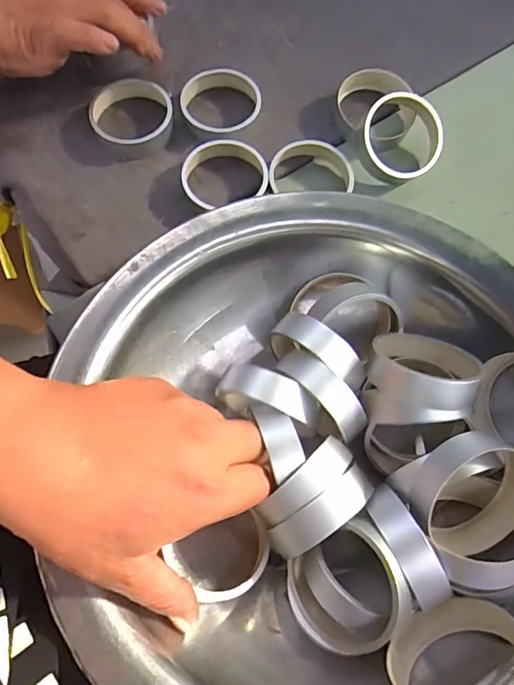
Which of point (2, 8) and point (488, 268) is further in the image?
point (2, 8)

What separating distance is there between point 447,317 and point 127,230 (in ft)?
0.797

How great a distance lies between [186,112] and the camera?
37.5 cm

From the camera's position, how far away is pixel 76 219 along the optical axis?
0.362 m

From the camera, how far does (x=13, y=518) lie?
0.624 ft

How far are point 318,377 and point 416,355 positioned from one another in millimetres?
70

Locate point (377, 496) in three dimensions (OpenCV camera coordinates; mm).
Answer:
(67, 85, 258)

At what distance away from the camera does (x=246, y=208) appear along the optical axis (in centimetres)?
29.7

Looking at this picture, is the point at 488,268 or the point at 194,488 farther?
the point at 488,268

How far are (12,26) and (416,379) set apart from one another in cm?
37.2

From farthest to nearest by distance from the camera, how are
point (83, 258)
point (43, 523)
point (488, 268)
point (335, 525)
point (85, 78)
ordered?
1. point (85, 78)
2. point (83, 258)
3. point (488, 268)
4. point (335, 525)
5. point (43, 523)

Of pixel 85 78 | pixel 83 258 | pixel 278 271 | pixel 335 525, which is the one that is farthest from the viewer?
pixel 85 78

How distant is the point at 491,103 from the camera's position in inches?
15.49

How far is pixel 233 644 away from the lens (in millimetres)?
255

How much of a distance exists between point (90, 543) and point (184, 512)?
40mm

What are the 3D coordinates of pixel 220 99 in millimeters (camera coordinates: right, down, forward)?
(-31, -208, 399)

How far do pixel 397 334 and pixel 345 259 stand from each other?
0.199 feet

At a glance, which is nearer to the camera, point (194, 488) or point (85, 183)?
point (194, 488)

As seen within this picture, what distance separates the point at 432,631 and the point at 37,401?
0.238 meters

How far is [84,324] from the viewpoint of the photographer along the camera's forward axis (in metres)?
0.271

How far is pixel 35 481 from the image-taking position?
7.36 inches

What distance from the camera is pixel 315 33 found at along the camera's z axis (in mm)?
409

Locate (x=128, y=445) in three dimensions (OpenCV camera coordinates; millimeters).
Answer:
(-55, 45, 201)
